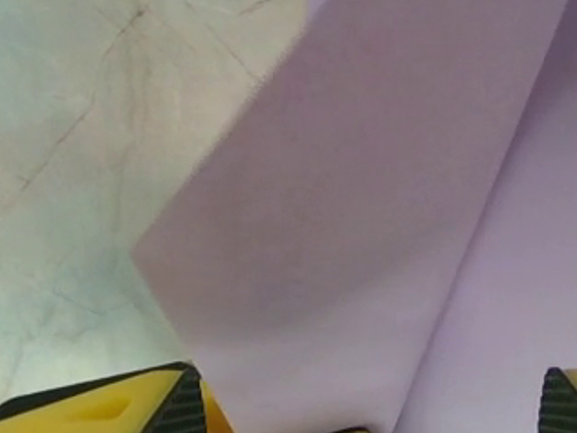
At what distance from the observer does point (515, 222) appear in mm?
119

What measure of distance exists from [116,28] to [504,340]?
0.120m

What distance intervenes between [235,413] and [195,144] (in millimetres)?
70

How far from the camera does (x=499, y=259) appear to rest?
0.124m

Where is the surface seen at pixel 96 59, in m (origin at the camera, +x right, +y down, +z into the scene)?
(-0.051, -0.042, 0.193)

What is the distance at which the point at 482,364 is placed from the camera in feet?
0.444

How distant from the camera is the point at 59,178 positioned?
0.230 m

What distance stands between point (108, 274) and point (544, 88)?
0.157 m

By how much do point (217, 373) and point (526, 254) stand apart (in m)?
0.054

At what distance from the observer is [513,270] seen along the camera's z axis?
123 millimetres

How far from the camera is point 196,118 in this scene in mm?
171

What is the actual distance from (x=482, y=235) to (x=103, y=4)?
114 mm

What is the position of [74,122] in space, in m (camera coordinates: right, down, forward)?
(-0.061, -0.028, 0.212)

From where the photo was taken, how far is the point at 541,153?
0.365 feet

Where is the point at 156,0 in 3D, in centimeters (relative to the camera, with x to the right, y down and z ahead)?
(-3.1, -5.0, 16.7)

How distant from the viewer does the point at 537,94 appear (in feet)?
0.355

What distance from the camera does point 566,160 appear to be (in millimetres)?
109
